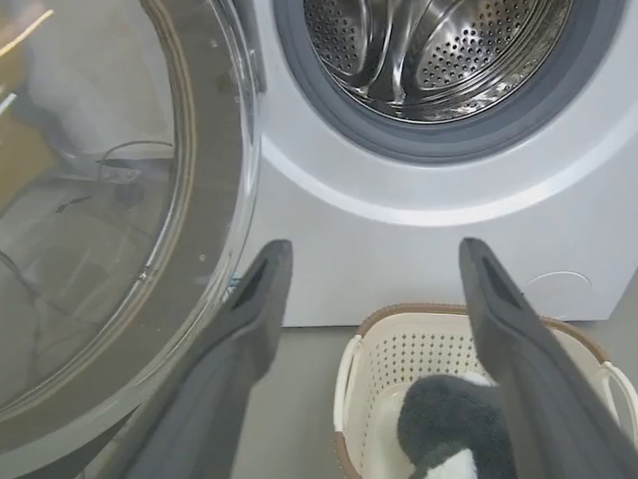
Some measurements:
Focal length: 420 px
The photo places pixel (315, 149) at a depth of 49.8 cm.
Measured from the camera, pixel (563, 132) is 44.9 cm away.
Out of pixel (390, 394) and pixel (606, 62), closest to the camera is pixel (606, 62).
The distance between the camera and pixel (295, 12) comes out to 40.7 cm.
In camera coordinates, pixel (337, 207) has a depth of 52.6 cm.
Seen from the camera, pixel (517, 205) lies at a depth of 50.0 cm.
